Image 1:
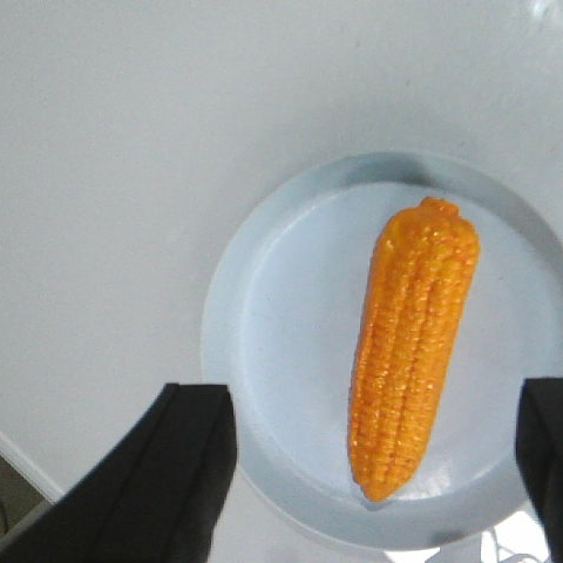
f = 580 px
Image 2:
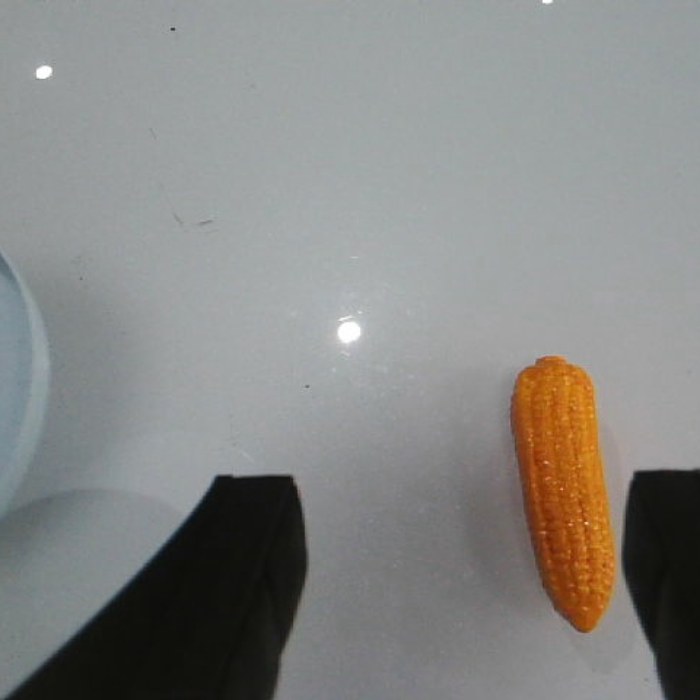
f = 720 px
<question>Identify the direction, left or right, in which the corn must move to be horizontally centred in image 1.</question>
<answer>left</answer>
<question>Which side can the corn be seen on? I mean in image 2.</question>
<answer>right</answer>
